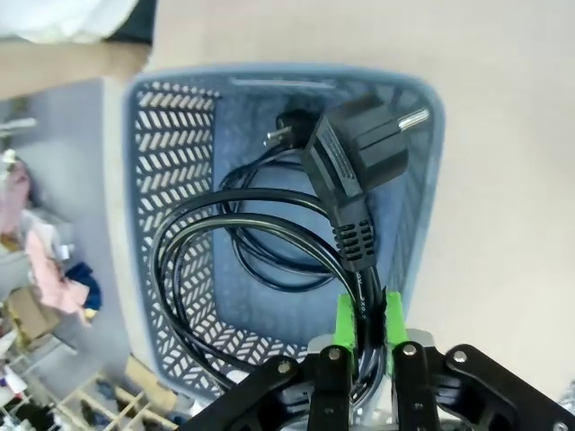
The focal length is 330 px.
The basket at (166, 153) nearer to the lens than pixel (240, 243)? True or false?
True
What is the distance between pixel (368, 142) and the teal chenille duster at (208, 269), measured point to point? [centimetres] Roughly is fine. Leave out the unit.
Teal chenille duster not visible
